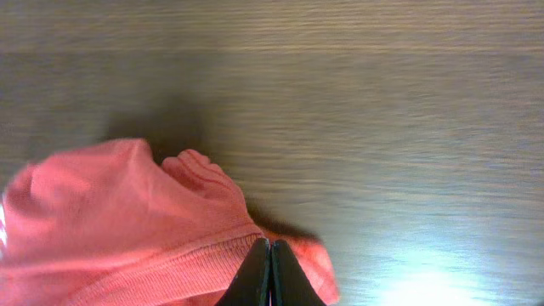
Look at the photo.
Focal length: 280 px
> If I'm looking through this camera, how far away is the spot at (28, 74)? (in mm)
215
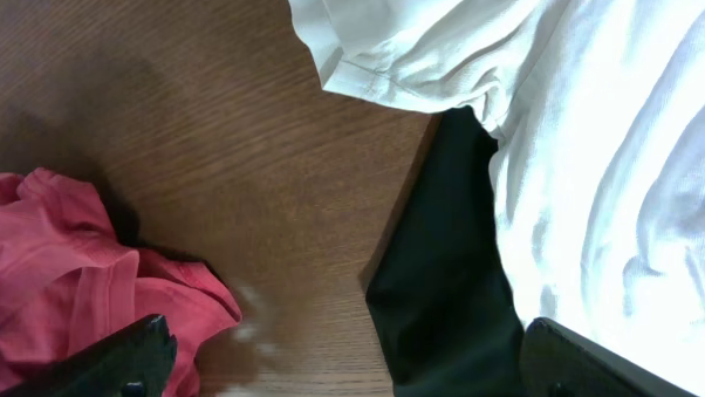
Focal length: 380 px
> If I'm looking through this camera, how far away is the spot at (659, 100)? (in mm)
128
